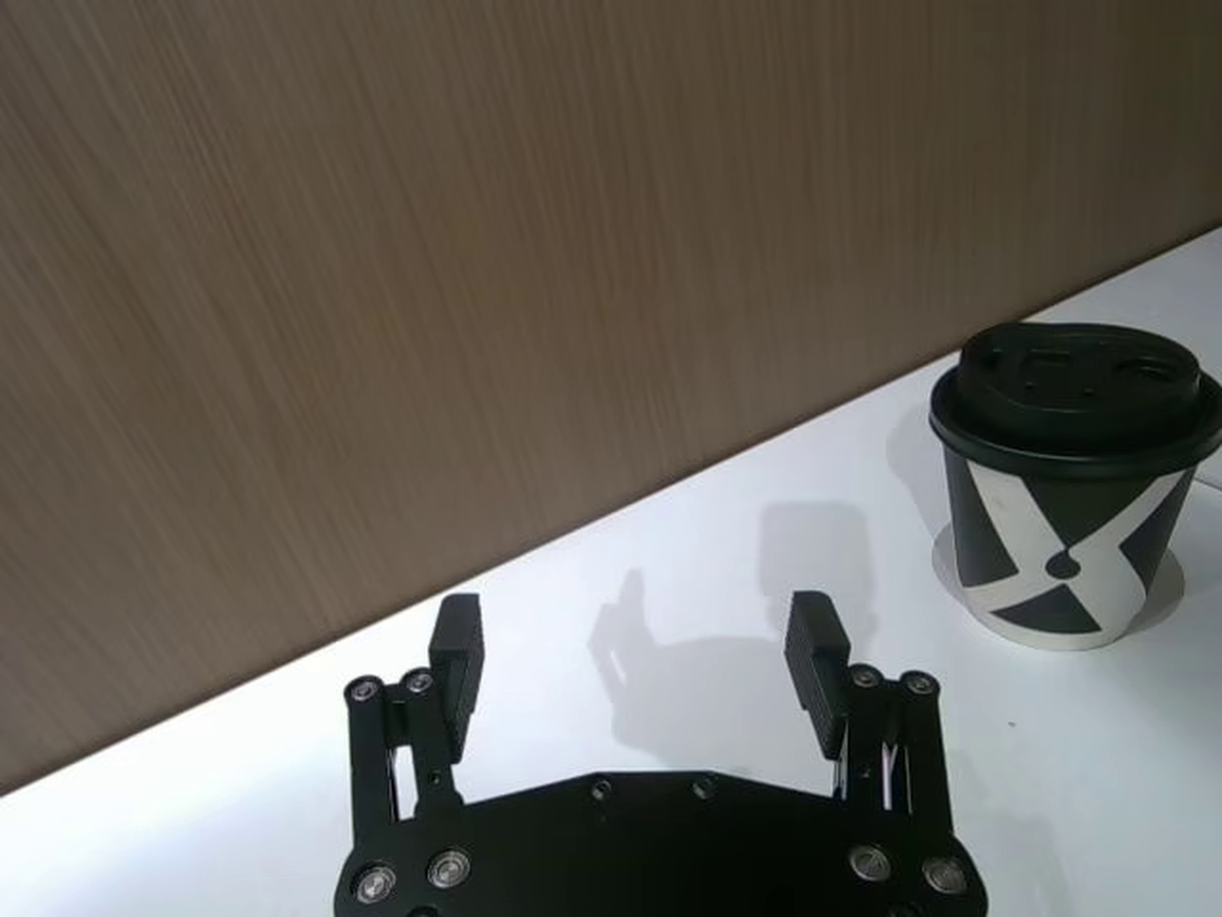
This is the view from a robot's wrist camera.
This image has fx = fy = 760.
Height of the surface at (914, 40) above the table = 0.20 meters
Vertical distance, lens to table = 0.24 meters
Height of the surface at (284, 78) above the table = 0.25 meters
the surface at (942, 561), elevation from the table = 0.00 meters
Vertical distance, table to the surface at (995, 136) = 0.13 meters
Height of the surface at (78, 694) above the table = 0.04 meters
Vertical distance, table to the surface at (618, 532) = 0.00 meters
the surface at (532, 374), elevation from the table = 0.10 meters
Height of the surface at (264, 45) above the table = 0.26 meters
